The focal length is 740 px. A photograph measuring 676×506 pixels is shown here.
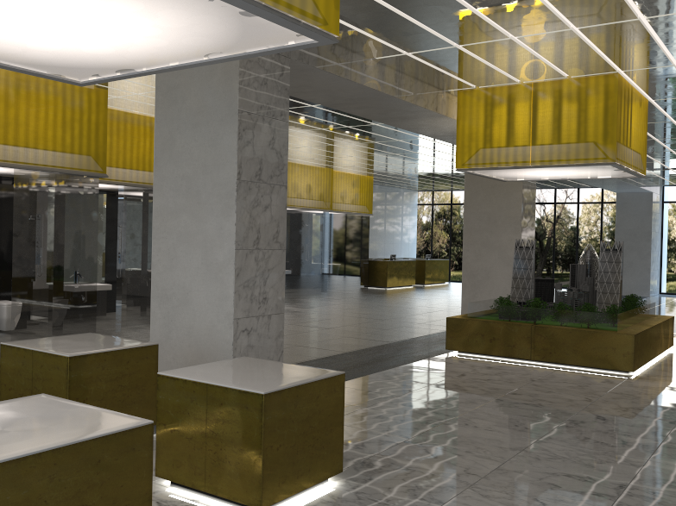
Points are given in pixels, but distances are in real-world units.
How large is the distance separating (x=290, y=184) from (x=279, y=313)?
838 inches

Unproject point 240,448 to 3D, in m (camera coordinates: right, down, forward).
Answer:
(-0.89, 1.79, 6.74)

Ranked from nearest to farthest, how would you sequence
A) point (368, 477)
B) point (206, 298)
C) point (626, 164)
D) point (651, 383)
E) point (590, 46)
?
point (368, 477) < point (206, 298) < point (590, 46) < point (651, 383) < point (626, 164)

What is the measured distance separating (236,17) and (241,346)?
6.23 m

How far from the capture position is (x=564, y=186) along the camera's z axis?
1821 inches

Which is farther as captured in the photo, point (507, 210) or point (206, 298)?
point (507, 210)

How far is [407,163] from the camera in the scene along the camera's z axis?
109 feet

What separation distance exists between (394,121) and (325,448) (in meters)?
11.8

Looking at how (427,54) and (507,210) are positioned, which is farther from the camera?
(507,210)

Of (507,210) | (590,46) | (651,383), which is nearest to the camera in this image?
(590,46)

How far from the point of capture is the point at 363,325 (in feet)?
74.8

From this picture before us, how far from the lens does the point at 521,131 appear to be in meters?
16.7

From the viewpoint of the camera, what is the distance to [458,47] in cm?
1356

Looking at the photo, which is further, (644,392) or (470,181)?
(470,181)

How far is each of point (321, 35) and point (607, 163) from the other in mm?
11380

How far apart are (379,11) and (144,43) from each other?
234 inches

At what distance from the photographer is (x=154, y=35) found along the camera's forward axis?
5.75 m

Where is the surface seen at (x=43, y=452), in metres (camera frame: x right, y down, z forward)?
(-1.84, 1.28, 4.40)

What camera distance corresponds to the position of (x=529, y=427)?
11164mm

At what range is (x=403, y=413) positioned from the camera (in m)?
11.4

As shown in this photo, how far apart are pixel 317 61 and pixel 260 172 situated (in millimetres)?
2533

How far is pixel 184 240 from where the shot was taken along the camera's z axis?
10964mm

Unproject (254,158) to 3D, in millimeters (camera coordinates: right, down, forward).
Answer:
(-1220, -1400, 10874)
